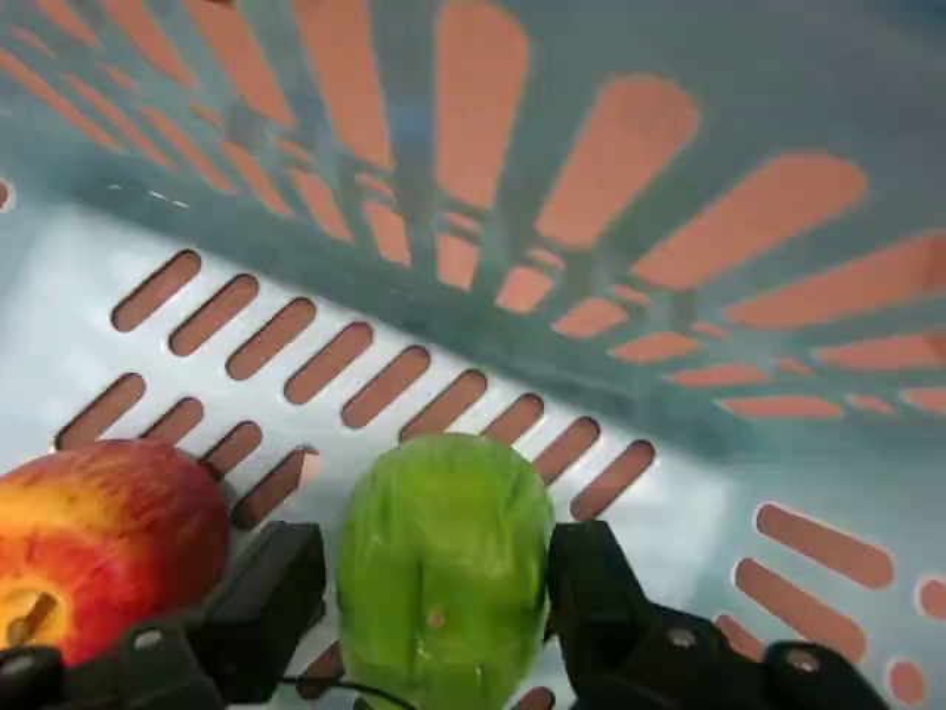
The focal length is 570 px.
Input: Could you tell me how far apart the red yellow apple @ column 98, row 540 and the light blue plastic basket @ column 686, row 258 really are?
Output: roughly 6 inches
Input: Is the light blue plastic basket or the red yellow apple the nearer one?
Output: the light blue plastic basket
